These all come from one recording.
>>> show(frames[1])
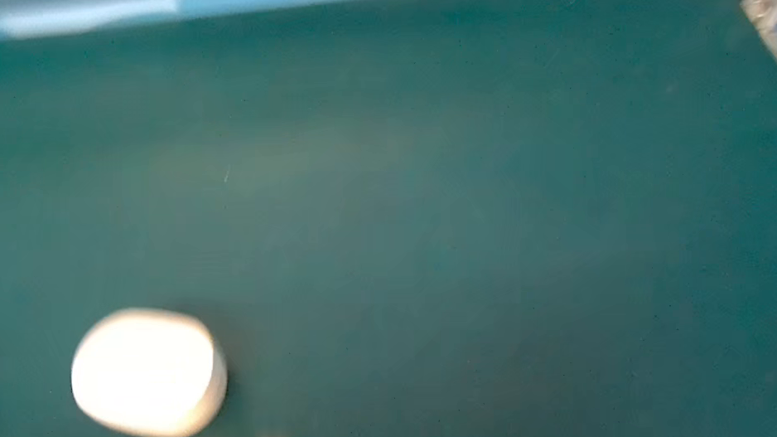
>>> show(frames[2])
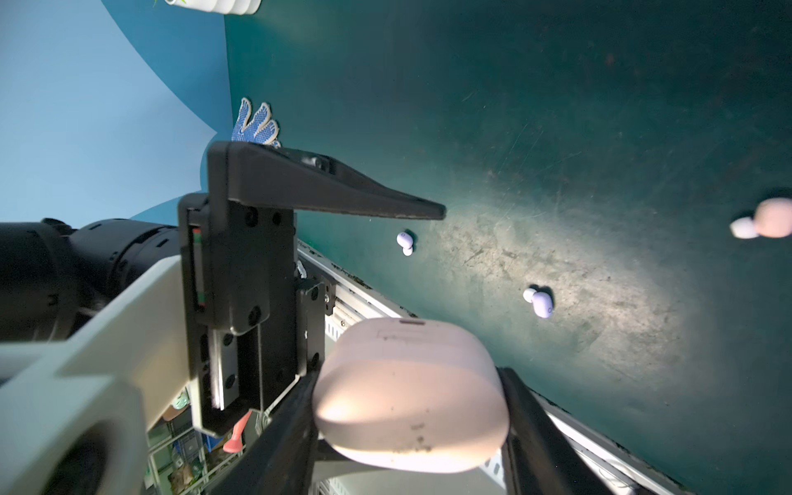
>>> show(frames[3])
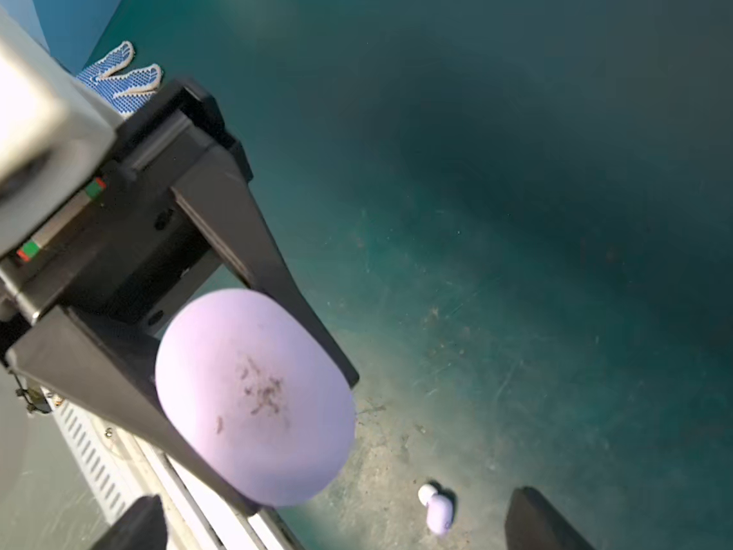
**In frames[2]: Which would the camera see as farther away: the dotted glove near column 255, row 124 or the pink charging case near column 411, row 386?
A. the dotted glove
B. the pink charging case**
A

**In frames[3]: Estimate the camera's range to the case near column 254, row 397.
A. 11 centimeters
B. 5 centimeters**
A

